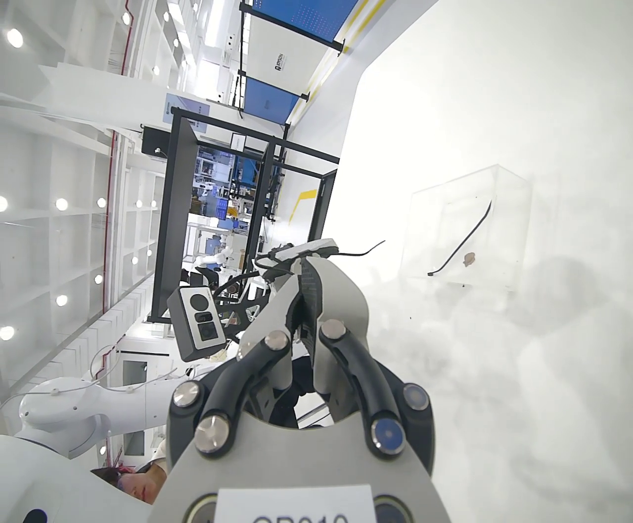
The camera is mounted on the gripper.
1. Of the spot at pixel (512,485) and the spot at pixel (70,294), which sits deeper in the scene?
In terms of distance to the camera, between the spot at pixel (512,485) and the spot at pixel (70,294) the larger belongs to the spot at pixel (70,294).
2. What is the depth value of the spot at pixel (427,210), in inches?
From where the picture was taken, the spot at pixel (427,210) is about 11.5 inches away.
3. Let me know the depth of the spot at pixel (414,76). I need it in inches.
From the look of it, the spot at pixel (414,76) is 14.1 inches from the camera.
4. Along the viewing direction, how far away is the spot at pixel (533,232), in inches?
Seen from the camera, the spot at pixel (533,232) lies at a depth of 7.1 inches.
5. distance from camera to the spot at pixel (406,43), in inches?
The depth of the spot at pixel (406,43) is 15.4 inches.
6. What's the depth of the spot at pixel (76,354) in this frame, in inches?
The distance between the lens and the spot at pixel (76,354) is 107.2 inches.
